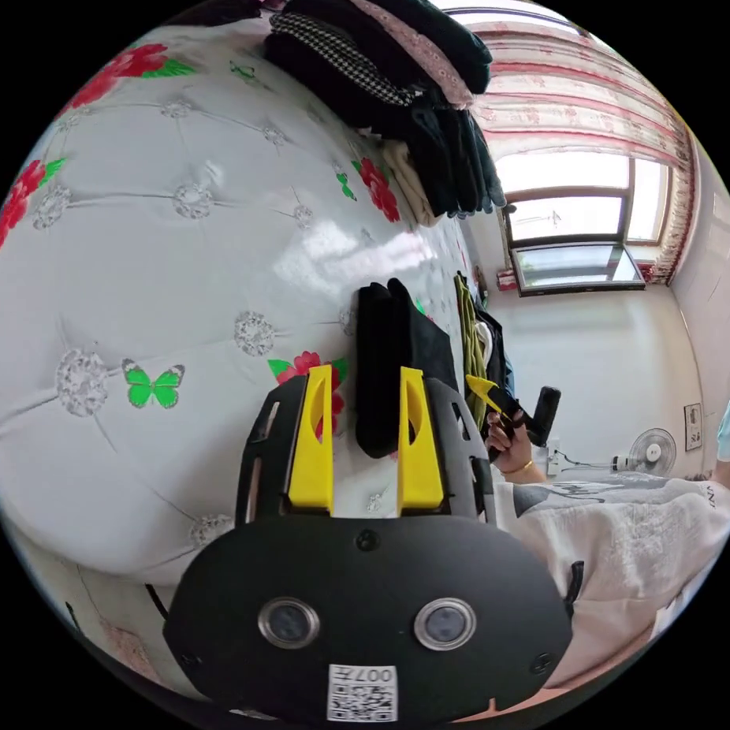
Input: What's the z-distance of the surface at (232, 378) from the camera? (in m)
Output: Around 0.13 meters.
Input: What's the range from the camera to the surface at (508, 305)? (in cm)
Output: Around 202 centimeters.
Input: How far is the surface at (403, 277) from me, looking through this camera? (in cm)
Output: Around 39 centimeters.
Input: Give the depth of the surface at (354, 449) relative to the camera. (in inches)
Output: Around 9 inches.
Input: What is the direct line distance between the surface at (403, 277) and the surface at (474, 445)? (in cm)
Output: Around 36 centimeters.
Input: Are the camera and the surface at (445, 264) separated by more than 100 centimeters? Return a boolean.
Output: False
